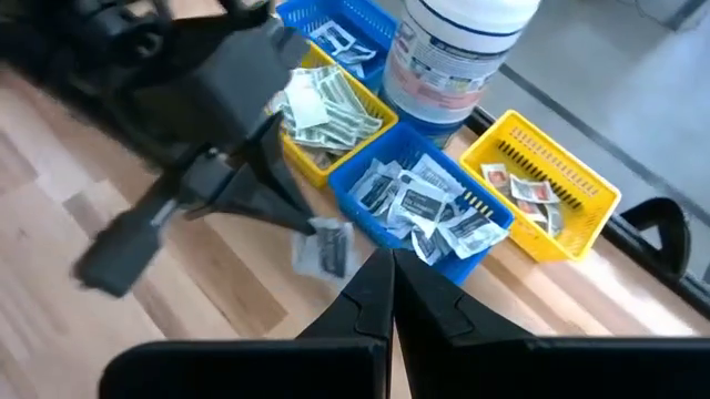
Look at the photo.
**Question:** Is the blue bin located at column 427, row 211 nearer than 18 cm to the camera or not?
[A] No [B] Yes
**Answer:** A

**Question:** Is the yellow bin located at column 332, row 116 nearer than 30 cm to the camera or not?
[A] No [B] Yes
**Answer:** A

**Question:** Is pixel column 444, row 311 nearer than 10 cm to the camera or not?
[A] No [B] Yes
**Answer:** B

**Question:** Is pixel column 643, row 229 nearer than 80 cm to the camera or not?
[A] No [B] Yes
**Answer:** B

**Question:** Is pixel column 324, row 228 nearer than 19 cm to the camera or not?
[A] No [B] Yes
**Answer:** A

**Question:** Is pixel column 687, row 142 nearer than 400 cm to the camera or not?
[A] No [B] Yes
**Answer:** B

